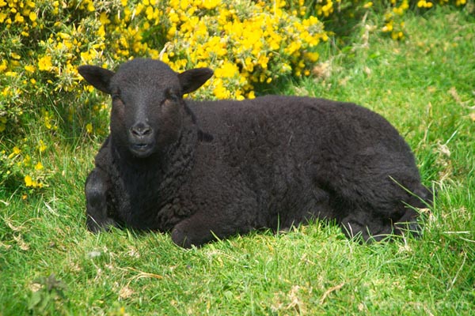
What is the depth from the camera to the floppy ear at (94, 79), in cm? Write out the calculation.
Edges: (77, 69), (110, 80)
Real span parallel to the image plane ≈ 6.9 cm
Span in pixels = √((110 − 77)² + (80 − 69)²) = 35 px
Focal length ≈ 2230 px
Depth = focal length × real span / span in pixels = 2230 × 6.9 / 35 = 439.6 cm
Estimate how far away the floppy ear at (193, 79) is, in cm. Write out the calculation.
Edges: (179, 81), (213, 73)
Real span parallel to the image plane ≈ 7.0 cm
Span in pixels = √((213 − 179)² + (81 − 73)²) = 35 px
Depth = focal length × real span / span in pixels = 2230 × 7.0 / 35 = 446.0 cm
